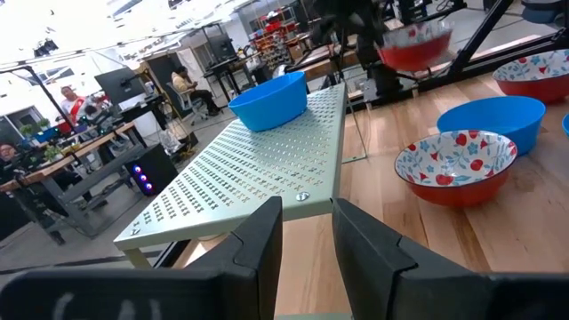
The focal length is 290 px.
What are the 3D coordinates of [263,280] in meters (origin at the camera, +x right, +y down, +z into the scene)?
(-0.005, 0.025, 0.061)

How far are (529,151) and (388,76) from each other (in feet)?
1.259

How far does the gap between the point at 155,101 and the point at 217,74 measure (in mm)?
1365

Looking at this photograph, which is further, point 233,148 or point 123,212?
point 123,212

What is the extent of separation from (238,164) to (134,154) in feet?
11.813

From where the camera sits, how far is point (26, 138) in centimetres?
332.9

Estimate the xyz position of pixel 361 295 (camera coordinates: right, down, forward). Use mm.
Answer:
(21, 37, 79)

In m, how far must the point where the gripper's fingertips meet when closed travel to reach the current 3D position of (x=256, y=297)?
0.058

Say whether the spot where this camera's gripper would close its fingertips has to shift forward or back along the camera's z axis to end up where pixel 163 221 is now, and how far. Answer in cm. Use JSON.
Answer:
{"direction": "forward", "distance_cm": 16.0}

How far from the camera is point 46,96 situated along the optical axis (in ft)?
11.434

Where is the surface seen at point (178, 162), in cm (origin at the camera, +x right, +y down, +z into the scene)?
(-153.7, -0.3, 408.6)

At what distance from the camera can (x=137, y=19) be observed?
15.406ft

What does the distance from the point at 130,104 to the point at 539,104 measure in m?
4.312

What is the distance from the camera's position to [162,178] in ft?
11.389

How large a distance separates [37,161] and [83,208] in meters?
0.655

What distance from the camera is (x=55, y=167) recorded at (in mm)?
2716

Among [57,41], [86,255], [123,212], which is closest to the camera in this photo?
[86,255]

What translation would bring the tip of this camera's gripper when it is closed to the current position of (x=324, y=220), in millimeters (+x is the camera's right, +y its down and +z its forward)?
(44, 64, 298)

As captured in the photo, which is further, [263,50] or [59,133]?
[263,50]

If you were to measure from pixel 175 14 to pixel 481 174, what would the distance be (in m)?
5.593

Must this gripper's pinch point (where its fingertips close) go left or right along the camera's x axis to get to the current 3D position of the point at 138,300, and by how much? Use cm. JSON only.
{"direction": "left", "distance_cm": 2.8}

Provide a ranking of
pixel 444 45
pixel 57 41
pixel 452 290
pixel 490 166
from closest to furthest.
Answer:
1. pixel 452 290
2. pixel 490 166
3. pixel 444 45
4. pixel 57 41

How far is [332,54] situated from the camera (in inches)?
60.44

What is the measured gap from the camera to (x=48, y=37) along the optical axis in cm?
424.1

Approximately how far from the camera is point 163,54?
463.4cm

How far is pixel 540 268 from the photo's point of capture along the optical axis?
23.6 centimetres

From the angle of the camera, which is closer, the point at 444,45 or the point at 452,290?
the point at 452,290
